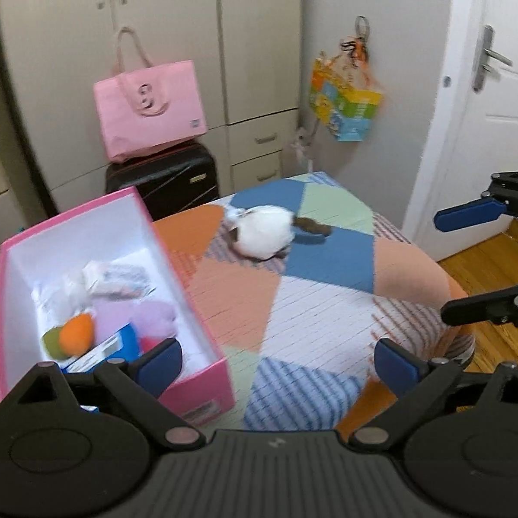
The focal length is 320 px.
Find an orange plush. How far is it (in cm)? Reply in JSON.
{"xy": [77, 330], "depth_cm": 29.9}
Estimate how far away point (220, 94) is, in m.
1.04
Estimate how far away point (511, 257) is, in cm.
135.6
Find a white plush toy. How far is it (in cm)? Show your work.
Pixel: (260, 231)
Opposite edges: (229, 233), (331, 232)
Size in the image = sqrt((331 - 229)**2 + (233 - 232)**2) = 102 px
Real size ~ 13.6 cm
Distance from the camera = focal length * real size / size in the image = 320 * 13.6 / 102 = 42.7 cm
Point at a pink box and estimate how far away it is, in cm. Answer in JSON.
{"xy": [111, 227], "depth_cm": 40.0}
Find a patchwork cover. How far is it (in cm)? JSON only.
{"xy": [298, 323], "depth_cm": 37.7}
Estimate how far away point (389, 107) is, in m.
0.86
